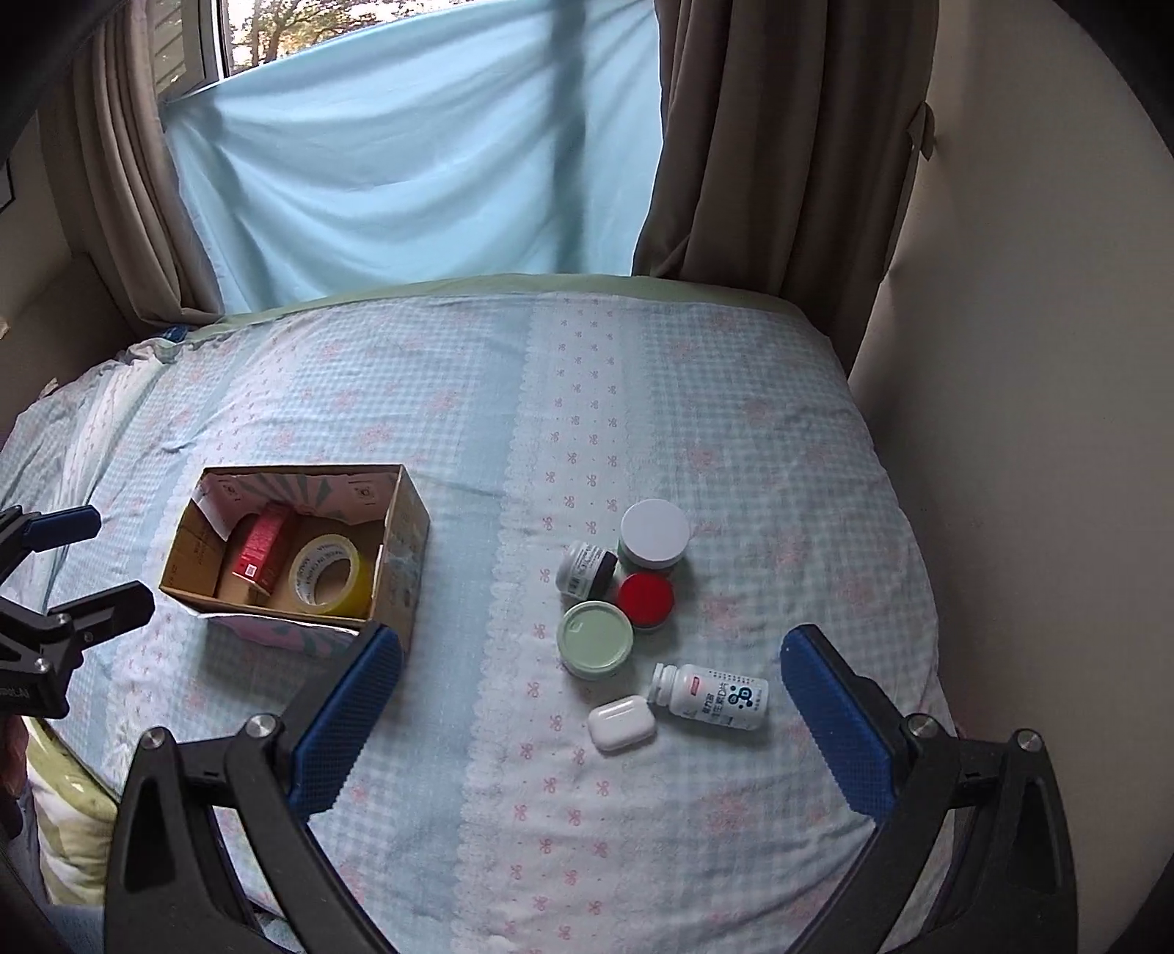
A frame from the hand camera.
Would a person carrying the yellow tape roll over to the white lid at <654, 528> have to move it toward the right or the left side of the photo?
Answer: Right
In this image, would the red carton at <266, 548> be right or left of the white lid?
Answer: Left
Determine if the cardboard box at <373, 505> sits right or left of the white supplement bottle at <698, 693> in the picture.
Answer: Left
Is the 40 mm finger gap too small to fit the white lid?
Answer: Yes
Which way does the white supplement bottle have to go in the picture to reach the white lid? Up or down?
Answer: Up
